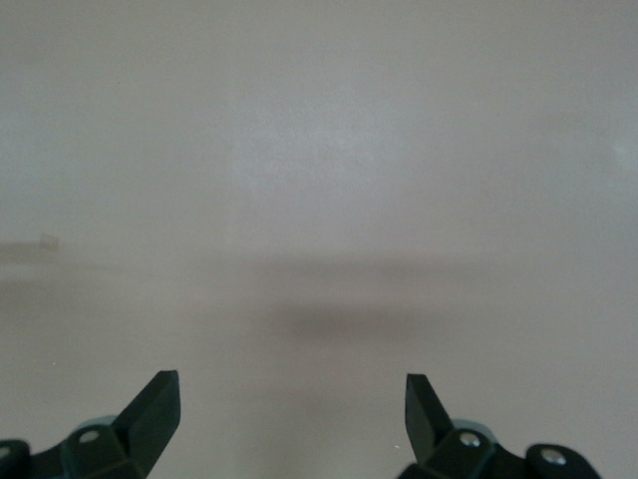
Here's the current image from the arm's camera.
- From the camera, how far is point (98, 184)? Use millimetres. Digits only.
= 570
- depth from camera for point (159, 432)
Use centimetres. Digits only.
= 13.3
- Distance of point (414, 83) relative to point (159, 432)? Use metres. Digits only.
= 0.530
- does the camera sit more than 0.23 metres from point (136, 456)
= No.
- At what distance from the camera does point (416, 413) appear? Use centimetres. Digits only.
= 13.2
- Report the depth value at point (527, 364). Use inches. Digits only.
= 22.8
